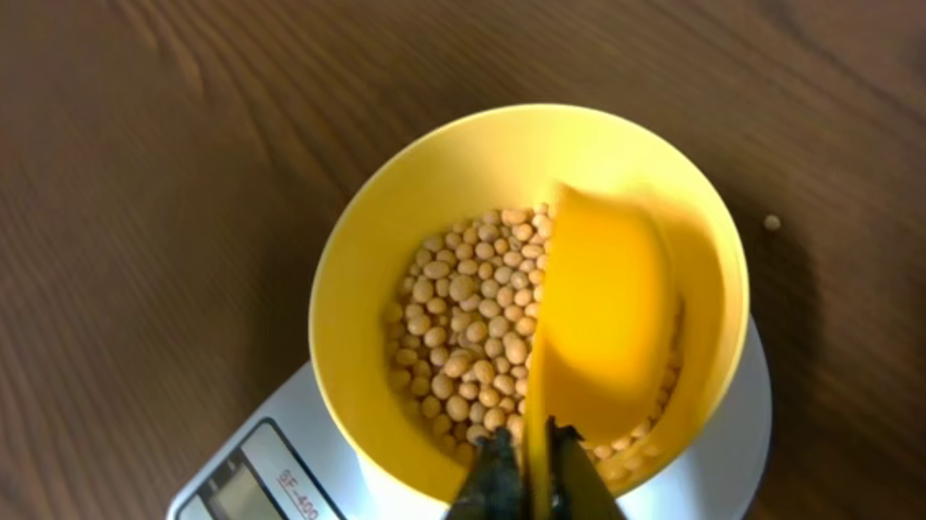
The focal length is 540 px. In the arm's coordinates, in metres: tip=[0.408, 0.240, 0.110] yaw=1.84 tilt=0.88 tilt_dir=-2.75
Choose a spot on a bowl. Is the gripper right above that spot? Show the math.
Bowl: pixel (495, 160)
Spot straight below the gripper: (512, 487)
Error right in the image ~ -0.012 m
Error up in the image ~ 0.105 m
Image right, in the arm's axes = (cos(yaw), sin(yaw)) = (cos(1.84), sin(1.84)) = (-0.266, 0.964)
Image up, in the arm's axes = (-sin(yaw), cos(yaw)) = (-0.964, -0.266)
Move = error right * image right + error up * image up = -0.012 * (-0.266, 0.964) + 0.105 * (-0.964, -0.266) = (-0.098, -0.039) m
Goal = tip + move = (0.408, 0.240) + (-0.098, -0.039) = (0.310, 0.201) m
Distance to move = sqrt((-0.098)**2 + (-0.039)**2) = 0.105 m
Lined up (within 0.02 m)? 0.105 >= 0.02, so no
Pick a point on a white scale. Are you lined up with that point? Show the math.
White scale: pixel (294, 519)
Spot straight below the gripper: (512, 487)
Error right in the image ~ -0.096 m
Error up in the image ~ -0.002 m
Image right, in the arm's axes = (cos(yaw), sin(yaw)) = (cos(1.84), sin(1.84)) = (-0.266, 0.964)
Image up, in the arm's axes = (-sin(yaw), cos(yaw)) = (-0.964, -0.266)
Move = error right * image right + error up * image up = -0.096 * (-0.266, 0.964) + (-0.002) * (-0.964, -0.266) = (0.027, -0.092) m
Goal = tip + move = (0.408, 0.240) + (0.027, -0.092) = (0.435, 0.148) m
Distance to move = sqrt(0.027**2 + (-0.092)**2) = 0.096 m
Lined up (within 0.02 m)? 0.096 >= 0.02, so no
